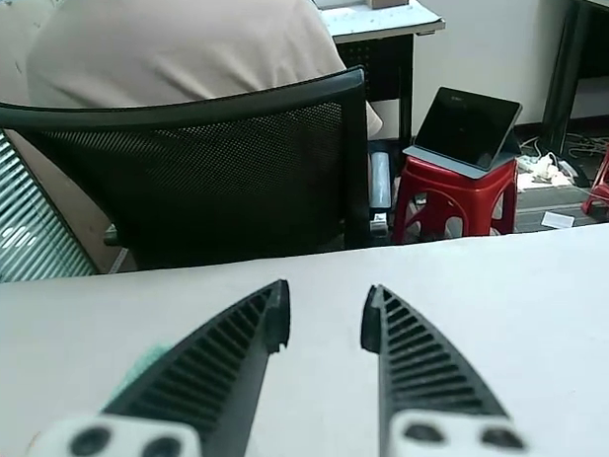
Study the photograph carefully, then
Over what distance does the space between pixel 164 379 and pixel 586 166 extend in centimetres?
208.1

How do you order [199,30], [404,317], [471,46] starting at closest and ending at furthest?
[404,317], [199,30], [471,46]

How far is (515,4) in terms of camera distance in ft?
6.112

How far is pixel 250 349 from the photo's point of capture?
0.105m

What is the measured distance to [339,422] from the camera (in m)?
0.305

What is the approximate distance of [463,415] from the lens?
8.1 centimetres

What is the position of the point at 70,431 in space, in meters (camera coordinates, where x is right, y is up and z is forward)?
(-0.039, -0.034, 0.075)

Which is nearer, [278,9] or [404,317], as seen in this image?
[404,317]

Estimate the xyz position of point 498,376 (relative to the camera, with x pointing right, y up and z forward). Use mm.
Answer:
(140, -106, 319)

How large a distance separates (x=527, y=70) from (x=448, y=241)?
1975mm

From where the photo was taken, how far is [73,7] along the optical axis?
49.6 centimetres

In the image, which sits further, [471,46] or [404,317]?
[471,46]

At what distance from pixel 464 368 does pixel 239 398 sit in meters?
0.048

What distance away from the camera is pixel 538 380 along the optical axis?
31.5 centimetres

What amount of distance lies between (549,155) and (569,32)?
1.687ft

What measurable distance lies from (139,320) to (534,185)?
5.598ft

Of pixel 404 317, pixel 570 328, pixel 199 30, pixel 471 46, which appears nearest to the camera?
pixel 404 317

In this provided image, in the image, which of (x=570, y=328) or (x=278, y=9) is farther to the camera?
(x=278, y=9)

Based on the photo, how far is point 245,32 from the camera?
46.9 centimetres

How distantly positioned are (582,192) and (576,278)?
1517 mm

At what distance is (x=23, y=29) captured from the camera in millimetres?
1106

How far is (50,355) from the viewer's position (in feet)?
1.235

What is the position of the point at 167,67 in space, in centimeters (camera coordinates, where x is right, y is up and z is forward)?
(-15.1, 17.7, 49.3)
